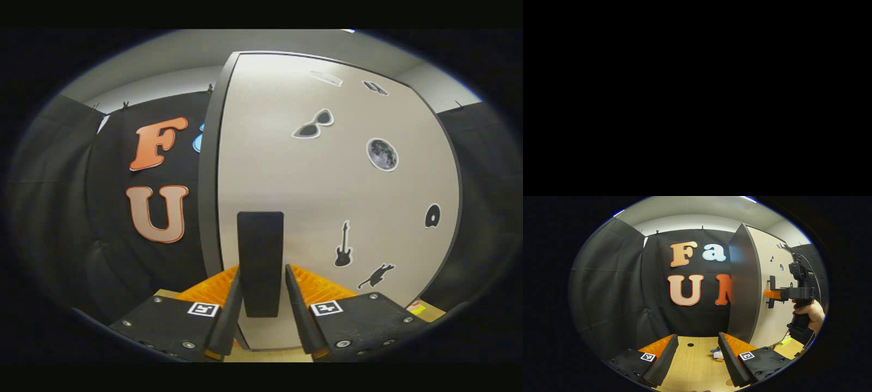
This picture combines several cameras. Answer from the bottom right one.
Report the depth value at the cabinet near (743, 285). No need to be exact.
About 43 centimeters.
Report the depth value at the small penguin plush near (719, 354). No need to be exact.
About 42 centimeters.
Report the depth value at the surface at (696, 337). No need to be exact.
About 79 centimeters.
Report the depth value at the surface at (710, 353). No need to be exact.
About 54 centimeters.
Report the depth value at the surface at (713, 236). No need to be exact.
About 75 centimeters.
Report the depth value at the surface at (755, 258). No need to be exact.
About 28 centimeters.
